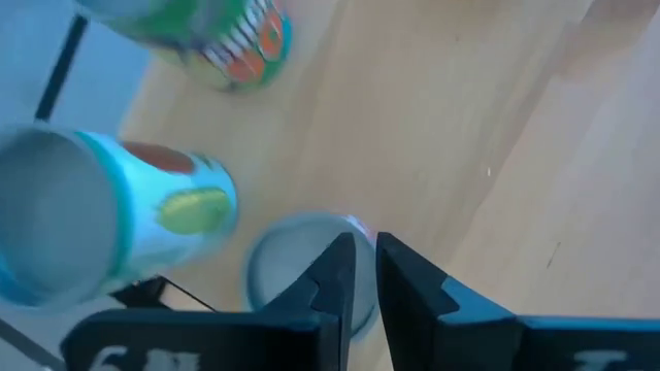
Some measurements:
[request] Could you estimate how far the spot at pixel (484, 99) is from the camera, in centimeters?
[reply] 16.5
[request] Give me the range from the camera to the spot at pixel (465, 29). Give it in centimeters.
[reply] 16.6
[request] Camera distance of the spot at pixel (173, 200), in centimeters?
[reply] 13.2
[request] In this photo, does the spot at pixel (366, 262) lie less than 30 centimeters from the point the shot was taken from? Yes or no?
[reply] yes
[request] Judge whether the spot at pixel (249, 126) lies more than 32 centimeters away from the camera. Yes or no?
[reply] no
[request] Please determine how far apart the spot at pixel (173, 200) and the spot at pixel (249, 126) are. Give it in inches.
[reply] 2.7
